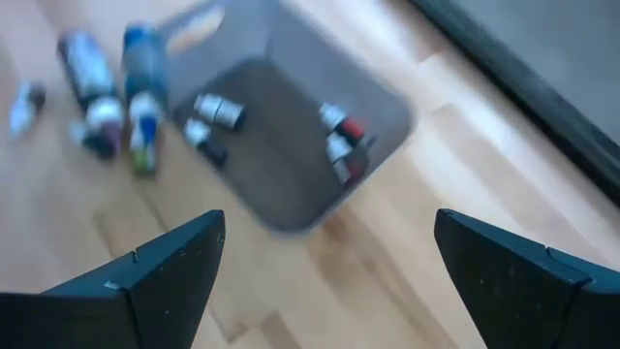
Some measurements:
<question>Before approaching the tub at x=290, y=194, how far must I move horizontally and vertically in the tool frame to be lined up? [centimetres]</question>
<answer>Move 2.8 centimeters to the left and 6.2 centimeters down.</answer>
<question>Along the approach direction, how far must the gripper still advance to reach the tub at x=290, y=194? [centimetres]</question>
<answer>I'd say 16.6 centimeters.</answer>
